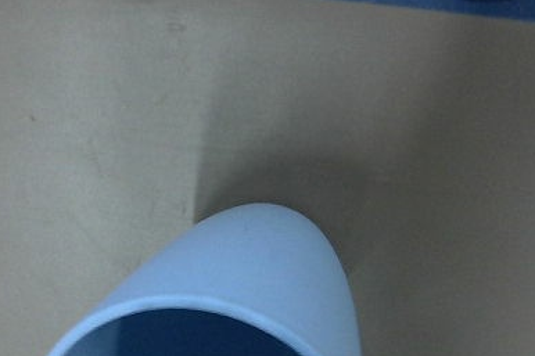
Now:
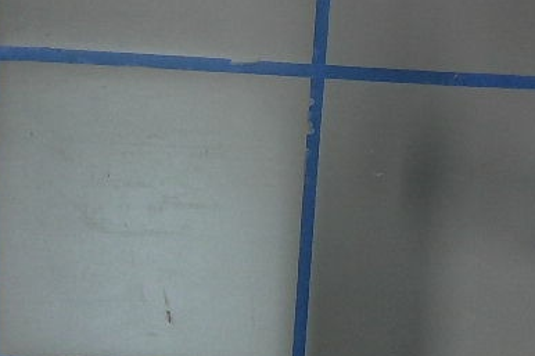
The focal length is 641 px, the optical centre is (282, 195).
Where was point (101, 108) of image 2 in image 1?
[173, 75]
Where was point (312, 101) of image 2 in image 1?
out of view
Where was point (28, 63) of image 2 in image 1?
out of view
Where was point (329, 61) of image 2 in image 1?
out of view
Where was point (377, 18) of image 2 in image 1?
out of view
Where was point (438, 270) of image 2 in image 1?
out of view
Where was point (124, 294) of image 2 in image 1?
out of view
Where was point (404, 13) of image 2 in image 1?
out of view
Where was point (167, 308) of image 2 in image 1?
out of view
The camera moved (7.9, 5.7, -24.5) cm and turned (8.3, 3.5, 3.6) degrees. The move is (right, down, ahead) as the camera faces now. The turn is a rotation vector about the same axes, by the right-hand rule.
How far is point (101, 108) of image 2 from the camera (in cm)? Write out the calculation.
Same point in image 1: (173, 75)
Lens distortion: small
Corrected for the turn = (173, 75) rotated by (-8.3, -3.5, -3.6) degrees = (130, 177)
Shift in y = 177 − 108 = 69 px
Pixels from centre = 177 − 195 = -18 px
Depth = (focal length × move down − pixels from centre × move ahead) ÷ shift = (641 × 5.7 − (-18) × (-24.5)) ÷ 69 = (3653.7 − 441) ÷ 69 = 3212.7 ÷ 69 = 46.6 cm
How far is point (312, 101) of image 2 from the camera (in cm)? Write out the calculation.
Same point in image 1: out of view, so can't triangulate
Depth ≈ 47.2 cm
